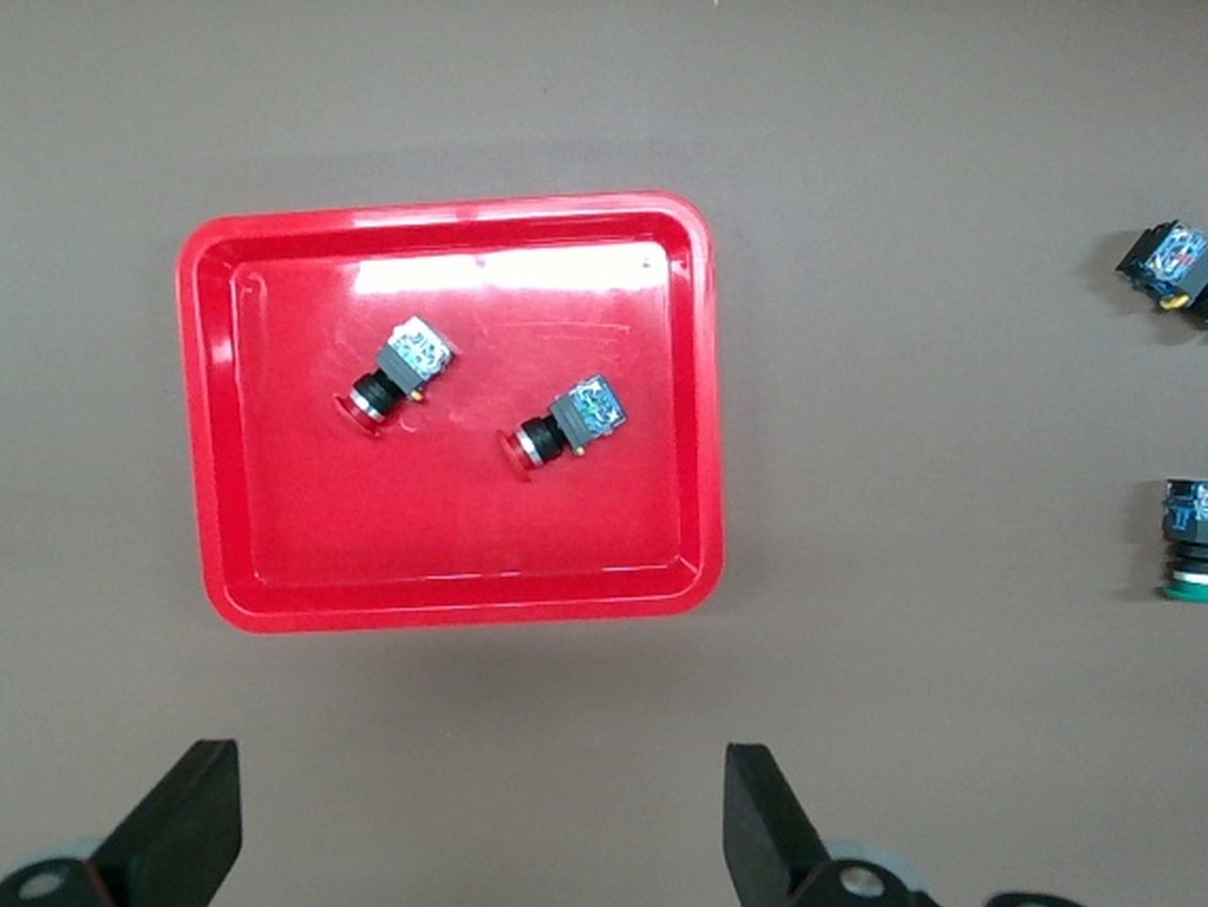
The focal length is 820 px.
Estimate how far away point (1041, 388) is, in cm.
53.4
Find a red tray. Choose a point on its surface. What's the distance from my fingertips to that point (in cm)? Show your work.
Where the fingertips would meet: pixel (484, 760), depth ≈ 16.4 cm
Red tray: pixel (456, 537), depth ≈ 54.7 cm
Forward = object depth - fingertip depth = 54.7 - 16.4 = 38.3 cm
Right of the fingertips ≈ -4.3 cm
Down from the fingertips ≈ -0.4 cm
Total distance = sqrt(forward^2 + right^2 + down^2) = sqrt(38.3^2 + (-4.3)^2 + (-0.4)^2) = 38.5 cm
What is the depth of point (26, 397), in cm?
54.6
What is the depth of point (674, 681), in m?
0.556
